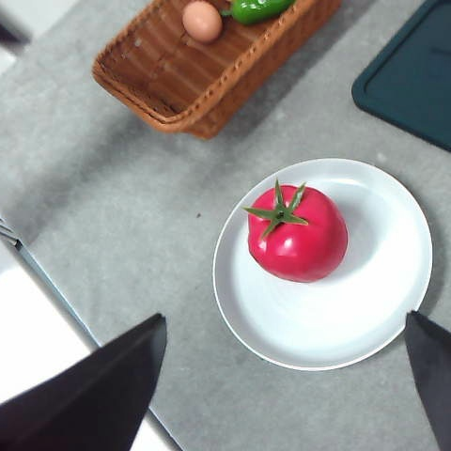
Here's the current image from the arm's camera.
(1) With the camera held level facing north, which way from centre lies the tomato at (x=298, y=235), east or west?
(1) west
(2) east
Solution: 2
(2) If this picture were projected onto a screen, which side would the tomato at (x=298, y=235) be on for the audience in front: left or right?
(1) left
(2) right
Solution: 2
